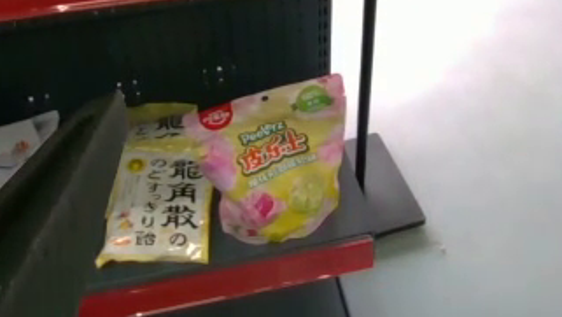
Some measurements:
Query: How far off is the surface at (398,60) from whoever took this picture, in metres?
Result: 1.889 m
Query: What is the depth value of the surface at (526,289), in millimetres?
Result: 1341 mm
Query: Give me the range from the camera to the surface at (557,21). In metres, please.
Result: 1.997 m
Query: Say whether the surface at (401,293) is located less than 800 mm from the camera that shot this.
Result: nope
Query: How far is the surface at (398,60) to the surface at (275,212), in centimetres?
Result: 134.0 cm
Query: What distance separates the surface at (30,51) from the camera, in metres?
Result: 0.764 m
